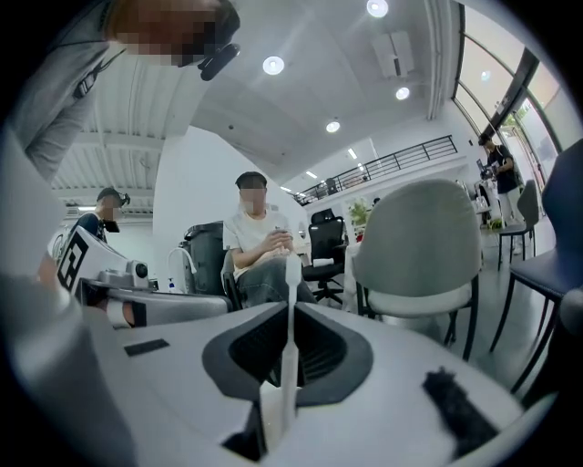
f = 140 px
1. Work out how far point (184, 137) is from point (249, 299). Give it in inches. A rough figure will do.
84
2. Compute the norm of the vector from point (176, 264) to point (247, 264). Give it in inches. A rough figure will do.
41
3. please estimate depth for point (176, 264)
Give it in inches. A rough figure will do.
43
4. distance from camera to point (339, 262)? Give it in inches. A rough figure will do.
58
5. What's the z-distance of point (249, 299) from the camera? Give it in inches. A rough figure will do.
19
